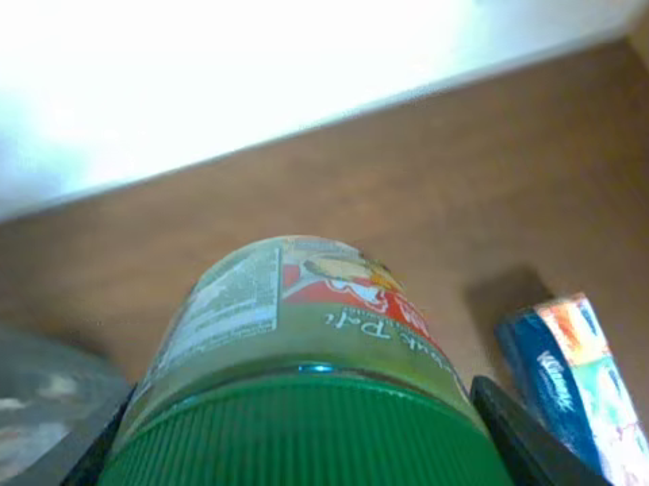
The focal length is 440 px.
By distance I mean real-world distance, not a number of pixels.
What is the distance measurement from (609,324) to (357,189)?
28.3 centimetres

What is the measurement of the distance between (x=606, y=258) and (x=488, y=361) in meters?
0.163

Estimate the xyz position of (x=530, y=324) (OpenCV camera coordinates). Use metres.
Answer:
(0.178, 0.071, 0.382)

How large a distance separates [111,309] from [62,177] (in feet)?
0.491

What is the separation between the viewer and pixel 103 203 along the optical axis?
1.617 ft

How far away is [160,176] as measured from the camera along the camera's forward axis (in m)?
0.499

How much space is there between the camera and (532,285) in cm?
44.4

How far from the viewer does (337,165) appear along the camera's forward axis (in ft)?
1.613

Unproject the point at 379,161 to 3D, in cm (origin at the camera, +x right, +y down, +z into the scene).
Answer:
(6.1, -9.1, 49.1)

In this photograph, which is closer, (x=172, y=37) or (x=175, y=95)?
(x=172, y=37)

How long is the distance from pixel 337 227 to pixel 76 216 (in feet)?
0.971

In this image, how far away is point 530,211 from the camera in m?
0.466

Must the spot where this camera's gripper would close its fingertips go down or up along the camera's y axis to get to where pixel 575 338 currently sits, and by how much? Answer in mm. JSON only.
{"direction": "down", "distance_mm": 46}

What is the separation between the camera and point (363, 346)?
68mm

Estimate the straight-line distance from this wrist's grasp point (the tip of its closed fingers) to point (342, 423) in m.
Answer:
0.041

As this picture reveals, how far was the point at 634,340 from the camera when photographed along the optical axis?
16.69 inches

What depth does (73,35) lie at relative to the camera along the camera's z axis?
304 mm

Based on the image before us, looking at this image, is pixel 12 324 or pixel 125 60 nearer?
pixel 125 60

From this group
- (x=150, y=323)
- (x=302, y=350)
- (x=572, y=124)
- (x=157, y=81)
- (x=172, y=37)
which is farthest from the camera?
(x=572, y=124)

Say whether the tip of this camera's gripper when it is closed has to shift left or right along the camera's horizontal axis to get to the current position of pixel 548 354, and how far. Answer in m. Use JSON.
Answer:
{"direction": "right", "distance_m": 0.190}

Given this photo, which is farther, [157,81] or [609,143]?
[609,143]

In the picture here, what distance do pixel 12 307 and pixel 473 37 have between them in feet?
1.839

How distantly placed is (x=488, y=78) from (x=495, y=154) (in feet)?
0.322

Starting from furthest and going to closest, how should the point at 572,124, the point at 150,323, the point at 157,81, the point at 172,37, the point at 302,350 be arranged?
the point at 572,124, the point at 150,323, the point at 157,81, the point at 172,37, the point at 302,350

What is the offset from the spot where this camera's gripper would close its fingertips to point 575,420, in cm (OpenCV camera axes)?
(20.3, 10.8, 25.9)

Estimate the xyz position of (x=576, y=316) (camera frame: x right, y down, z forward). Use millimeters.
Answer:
(215, 63, 377)

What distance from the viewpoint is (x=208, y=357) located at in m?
0.068
